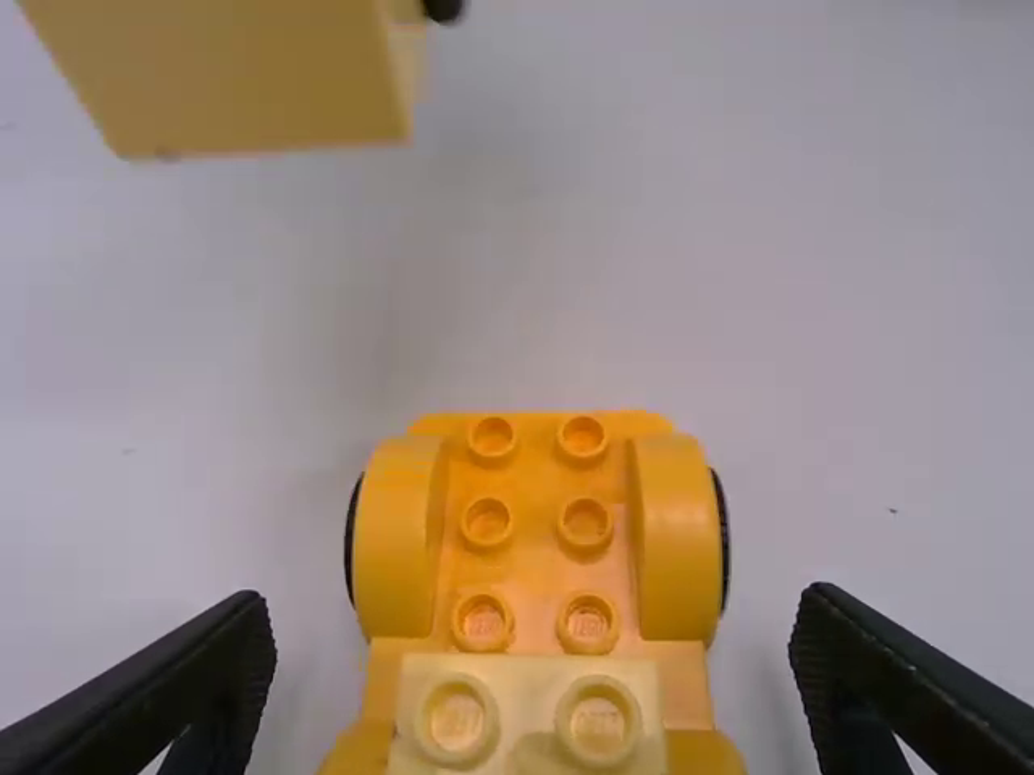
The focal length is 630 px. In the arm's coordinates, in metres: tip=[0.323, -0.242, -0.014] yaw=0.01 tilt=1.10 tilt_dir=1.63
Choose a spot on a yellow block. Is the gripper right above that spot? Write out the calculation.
Yellow block: at (173, 76)
Going straight down, the gripper lands at: (533, 622)
Error right in the image: about -0.027 m
Error up in the image: about 0.027 m
Image right, in the arm's axes = (cos(yaw), sin(yaw)) = (cos(0.01), sin(0.01)) = (1.000, 0.010)
Image up, in the arm's axes = (-sin(yaw), cos(yaw)) = (-0.010, 1.000)
Move = error right * image right + error up * image up = -0.027 * (1.000, 0.010) + 0.027 * (-0.010, 1.000) = (-0.027, 0.027) m
Target = tip + move = (0.323, -0.242) + (-0.027, 0.027) = (0.296, -0.215) m
Length of the move = sqrt((-0.027)^2 + 0.027^2) = 0.038 m
Lined up (within 0.02 m)? 0.038 >= 0.02, so no
